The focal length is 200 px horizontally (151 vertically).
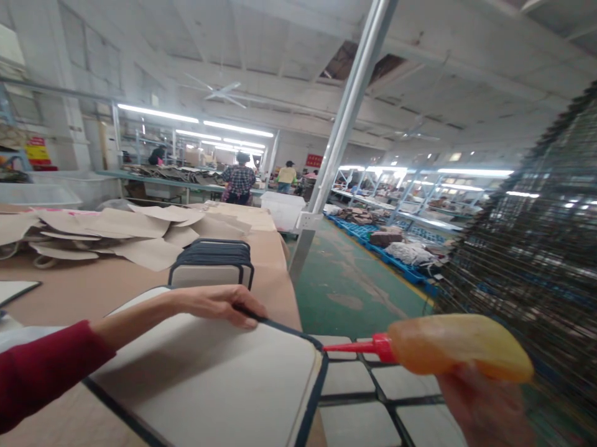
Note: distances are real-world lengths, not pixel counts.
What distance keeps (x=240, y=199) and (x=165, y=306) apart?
3097 millimetres

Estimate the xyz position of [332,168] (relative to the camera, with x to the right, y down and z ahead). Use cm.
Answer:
(11.2, -24.7, 67.0)

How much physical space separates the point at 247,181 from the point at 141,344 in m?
2.953

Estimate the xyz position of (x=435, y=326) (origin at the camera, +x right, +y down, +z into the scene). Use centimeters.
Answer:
(13.1, 13.2, 19.3)

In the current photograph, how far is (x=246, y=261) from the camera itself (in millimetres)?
453

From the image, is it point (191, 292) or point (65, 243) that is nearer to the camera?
point (191, 292)

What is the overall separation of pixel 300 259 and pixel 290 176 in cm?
570.9

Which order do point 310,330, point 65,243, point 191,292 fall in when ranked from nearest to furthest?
point 191,292
point 65,243
point 310,330

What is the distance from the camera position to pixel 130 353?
8.45 inches

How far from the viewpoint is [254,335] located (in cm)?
22.4

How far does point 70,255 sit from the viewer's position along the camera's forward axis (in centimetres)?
66.3

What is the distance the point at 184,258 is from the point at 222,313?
257 mm

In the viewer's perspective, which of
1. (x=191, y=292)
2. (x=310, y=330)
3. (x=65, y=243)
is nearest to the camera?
(x=191, y=292)

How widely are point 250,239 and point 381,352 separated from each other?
44.81 inches

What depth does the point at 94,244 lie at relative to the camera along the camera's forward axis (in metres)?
0.761

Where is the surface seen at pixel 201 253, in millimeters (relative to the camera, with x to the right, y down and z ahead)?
(-226, 93, 437)

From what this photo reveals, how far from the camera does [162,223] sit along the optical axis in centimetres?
89.3

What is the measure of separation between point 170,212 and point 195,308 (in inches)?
37.40

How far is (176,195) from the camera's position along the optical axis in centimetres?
393.0

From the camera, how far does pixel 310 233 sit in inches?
30.58

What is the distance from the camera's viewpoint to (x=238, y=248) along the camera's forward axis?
51.0 cm

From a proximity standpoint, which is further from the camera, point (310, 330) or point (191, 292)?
point (310, 330)
